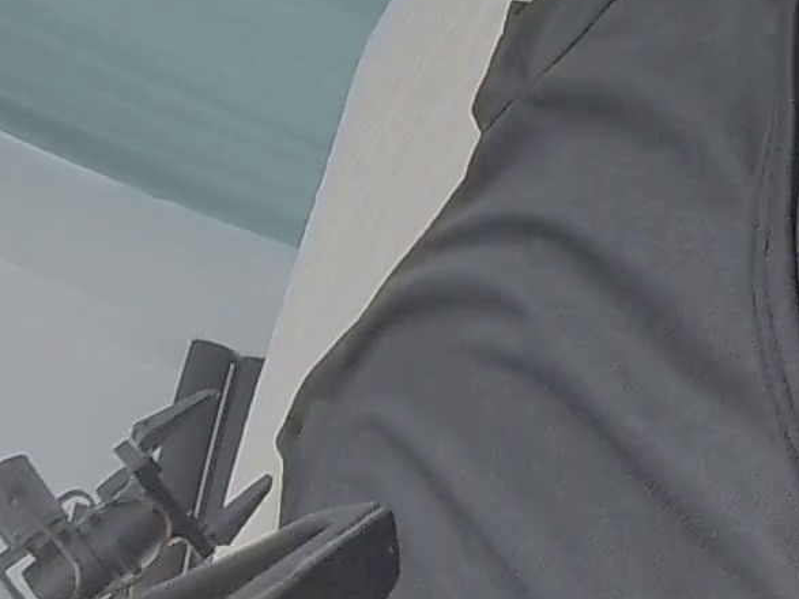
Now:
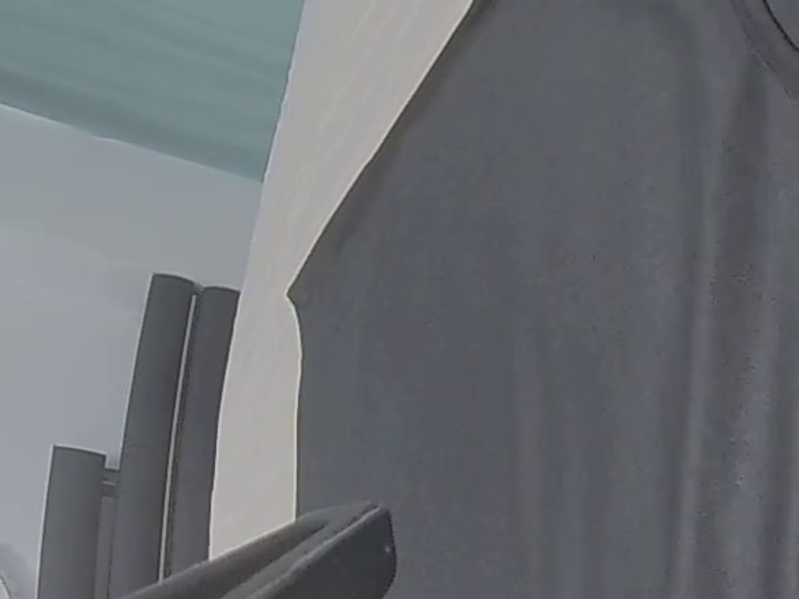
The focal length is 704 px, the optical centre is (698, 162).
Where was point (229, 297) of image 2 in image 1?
[255, 377]
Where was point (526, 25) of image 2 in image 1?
[510, 200]
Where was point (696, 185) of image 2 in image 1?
[685, 543]
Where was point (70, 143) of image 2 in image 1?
[114, 201]
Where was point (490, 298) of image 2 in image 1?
[442, 560]
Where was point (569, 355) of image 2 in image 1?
out of view
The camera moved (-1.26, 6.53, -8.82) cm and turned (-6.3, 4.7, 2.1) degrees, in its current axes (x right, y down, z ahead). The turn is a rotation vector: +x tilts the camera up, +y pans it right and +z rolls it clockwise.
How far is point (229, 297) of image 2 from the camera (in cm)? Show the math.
Same point in image 1: (255, 377)
Lens distortion: too large to triangulate
Estimated depth: about 215.7 cm
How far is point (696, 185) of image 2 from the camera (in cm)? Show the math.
Same point in image 1: (685, 543)
Lens distortion: too large to triangulate
Estimated depth: about 25.3 cm
